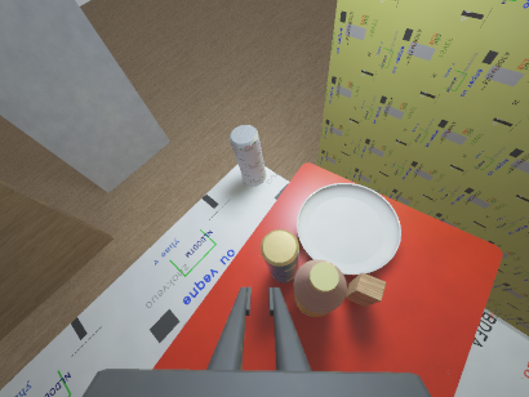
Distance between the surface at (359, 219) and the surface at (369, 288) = 6.6 inches
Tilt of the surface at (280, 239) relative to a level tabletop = 1°
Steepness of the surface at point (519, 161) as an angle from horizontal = 90°
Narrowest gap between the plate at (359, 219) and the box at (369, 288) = 0.4 inches
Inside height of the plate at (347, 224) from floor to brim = 0.7 inches
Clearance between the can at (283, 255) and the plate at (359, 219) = 0.9 inches
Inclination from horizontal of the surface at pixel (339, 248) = 0°
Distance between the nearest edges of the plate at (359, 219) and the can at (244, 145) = 4.3 inches
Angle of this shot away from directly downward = 31°
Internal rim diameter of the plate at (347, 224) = 7.0 inches
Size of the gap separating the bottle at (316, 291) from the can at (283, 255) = 0.4 inches
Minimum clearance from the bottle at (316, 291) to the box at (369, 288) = 0.7 inches
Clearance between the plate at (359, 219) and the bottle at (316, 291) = 0.7 inches
